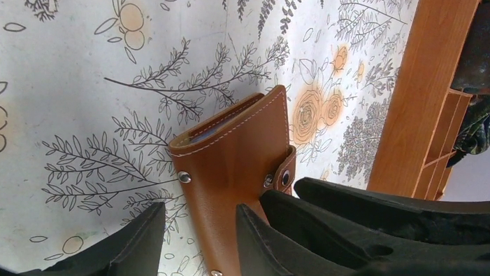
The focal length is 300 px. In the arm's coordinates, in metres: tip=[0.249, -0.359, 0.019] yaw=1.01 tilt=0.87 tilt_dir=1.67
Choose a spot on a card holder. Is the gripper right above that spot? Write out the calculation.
Card holder: at (232, 153)
Where the gripper would land: (196, 206)
Gap right in the picture ≈ 0.019 m
Gap up in the picture ≈ 0.025 m
Picture right, in the arm's axes = (cos(yaw), sin(yaw)) = (cos(1.01), sin(1.01)) = (0.532, 0.847)
Picture up, in the arm's axes = (-sin(yaw), cos(yaw)) = (-0.847, 0.532)
Move = gap right × picture right + gap up × picture up = 0.019 × (0.532, 0.847) + 0.025 × (-0.847, 0.532) = (-0.011, 0.029) m
Target = tip + move = (0.249, -0.359) + (-0.011, 0.029) = (0.238, -0.330) m
Length of the move = √((-0.011)² + 0.029²) = 0.031 m
Lined up (within 0.02 m)? 0.031 ≥ 0.02, so no
